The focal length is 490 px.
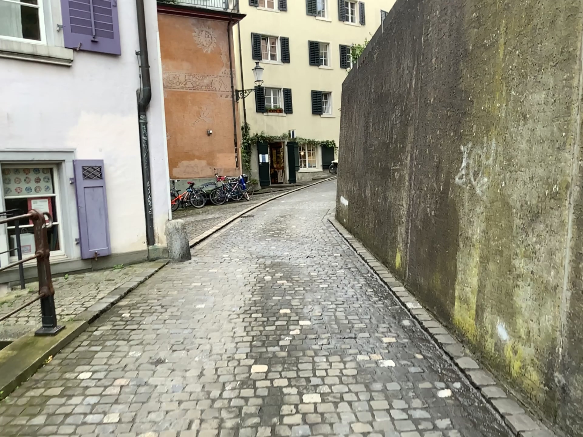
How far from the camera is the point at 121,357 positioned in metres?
3.47

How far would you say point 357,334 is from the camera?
151 inches

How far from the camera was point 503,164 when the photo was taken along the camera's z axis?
2904 mm

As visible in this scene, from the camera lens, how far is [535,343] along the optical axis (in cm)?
249

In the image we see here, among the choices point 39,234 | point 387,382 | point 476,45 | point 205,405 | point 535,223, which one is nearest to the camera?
point 535,223

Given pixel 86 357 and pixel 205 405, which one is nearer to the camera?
pixel 205 405

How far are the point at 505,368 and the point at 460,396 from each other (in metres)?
0.31

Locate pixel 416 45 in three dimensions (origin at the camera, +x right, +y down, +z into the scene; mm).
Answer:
(1301, -1732, 4871)

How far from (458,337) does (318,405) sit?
1.33m

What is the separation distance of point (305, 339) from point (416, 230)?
155 cm

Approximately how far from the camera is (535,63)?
8.53 ft

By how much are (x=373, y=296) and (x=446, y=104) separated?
1945 mm

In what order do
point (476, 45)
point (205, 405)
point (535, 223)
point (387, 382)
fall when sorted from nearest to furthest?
point (535, 223) → point (205, 405) → point (387, 382) → point (476, 45)

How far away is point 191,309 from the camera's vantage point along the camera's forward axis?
14.9ft

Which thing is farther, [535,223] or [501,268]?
[501,268]

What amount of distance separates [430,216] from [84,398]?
116 inches

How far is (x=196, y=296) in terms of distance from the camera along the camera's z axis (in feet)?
16.3

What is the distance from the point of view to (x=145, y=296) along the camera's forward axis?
4977mm

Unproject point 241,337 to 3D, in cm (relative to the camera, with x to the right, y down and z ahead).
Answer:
(-36, 93, 384)

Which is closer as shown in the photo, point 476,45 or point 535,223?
point 535,223

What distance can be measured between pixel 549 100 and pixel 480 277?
121 centimetres

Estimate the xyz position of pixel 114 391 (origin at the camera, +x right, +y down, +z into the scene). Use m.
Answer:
(-1.05, 1.05, 2.97)

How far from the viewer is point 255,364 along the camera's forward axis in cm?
333
